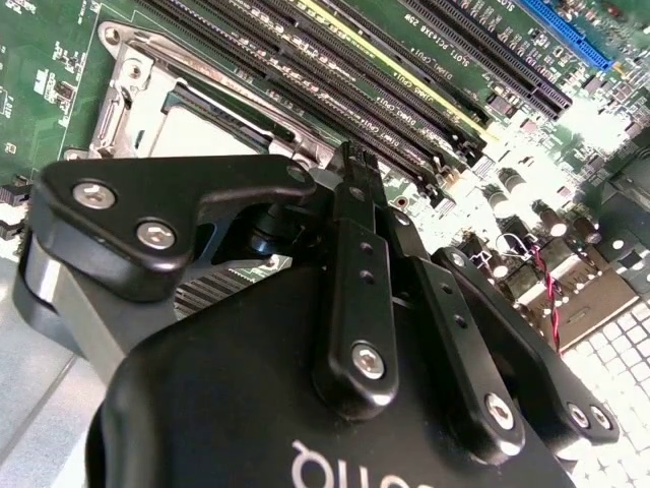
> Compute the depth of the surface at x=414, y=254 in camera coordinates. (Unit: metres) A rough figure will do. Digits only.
0.12
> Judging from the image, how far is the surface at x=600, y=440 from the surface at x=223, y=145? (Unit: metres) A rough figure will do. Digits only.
0.15
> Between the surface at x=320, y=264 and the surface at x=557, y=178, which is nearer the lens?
surface at x=320, y=264
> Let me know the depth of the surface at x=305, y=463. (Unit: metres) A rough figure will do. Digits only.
0.06
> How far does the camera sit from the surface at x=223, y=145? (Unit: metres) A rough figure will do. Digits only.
0.16
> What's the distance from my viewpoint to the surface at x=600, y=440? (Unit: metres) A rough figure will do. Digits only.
0.08
